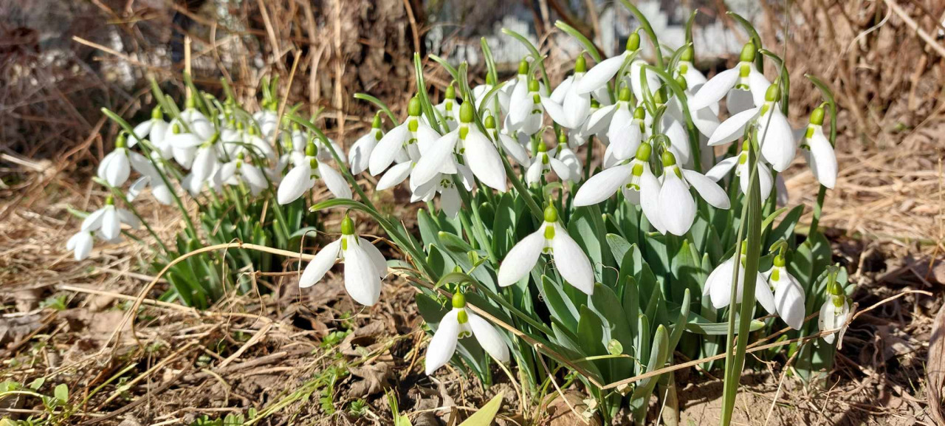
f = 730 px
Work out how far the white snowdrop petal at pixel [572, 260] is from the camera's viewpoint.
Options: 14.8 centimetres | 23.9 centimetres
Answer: 23.9 centimetres
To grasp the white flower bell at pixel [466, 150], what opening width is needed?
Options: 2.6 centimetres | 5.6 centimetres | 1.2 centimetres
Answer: 2.6 centimetres
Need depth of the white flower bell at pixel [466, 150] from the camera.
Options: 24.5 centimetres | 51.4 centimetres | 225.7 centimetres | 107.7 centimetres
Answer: 24.5 centimetres
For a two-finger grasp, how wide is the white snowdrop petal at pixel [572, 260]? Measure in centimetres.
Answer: 1.0 centimetres
